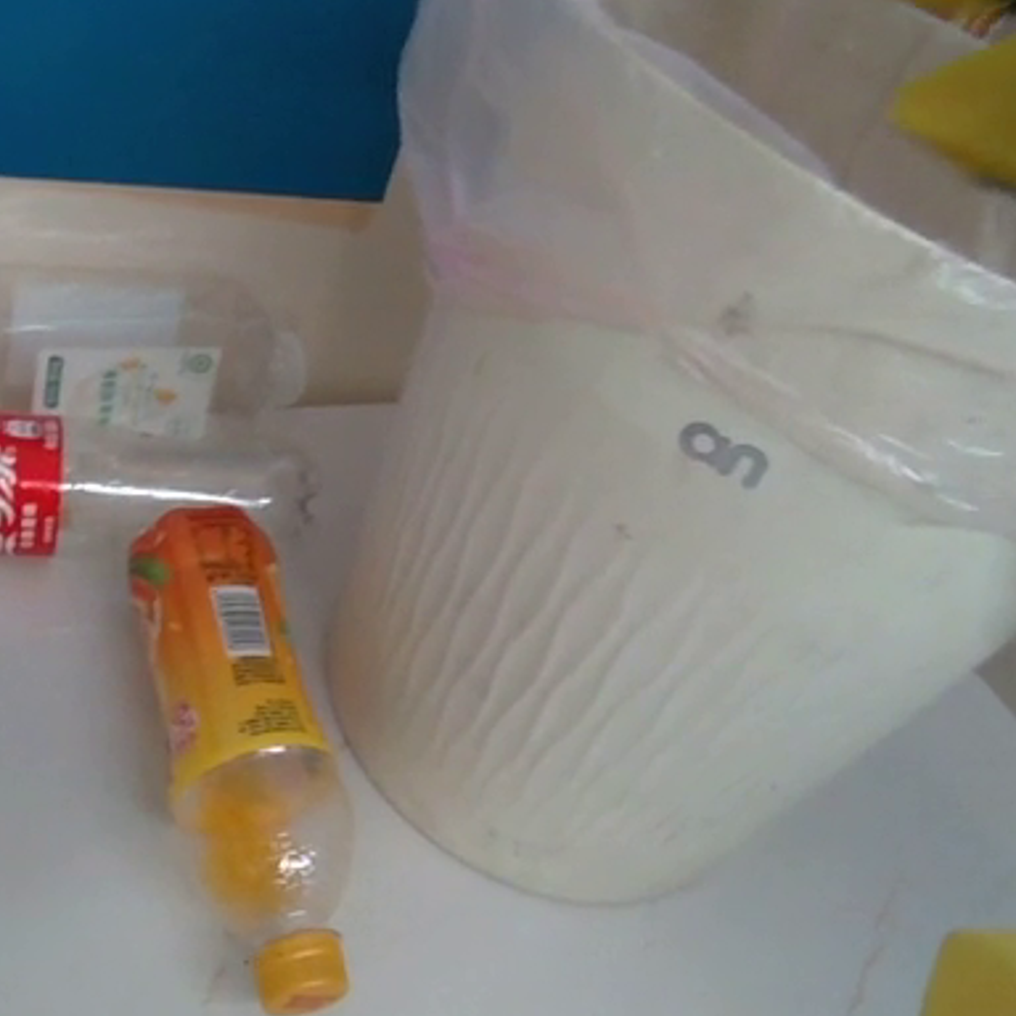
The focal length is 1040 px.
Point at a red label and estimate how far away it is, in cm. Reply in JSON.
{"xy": [6, 456], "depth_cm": 42.7}
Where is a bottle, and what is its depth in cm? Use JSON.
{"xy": [260, 810], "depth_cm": 36.4}
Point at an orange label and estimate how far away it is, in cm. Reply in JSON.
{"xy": [207, 572], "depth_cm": 41.6}
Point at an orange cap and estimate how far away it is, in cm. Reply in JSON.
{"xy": [300, 977], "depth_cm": 33.5}
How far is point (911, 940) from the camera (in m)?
0.480
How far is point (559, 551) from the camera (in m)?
0.315
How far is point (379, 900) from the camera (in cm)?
41.1
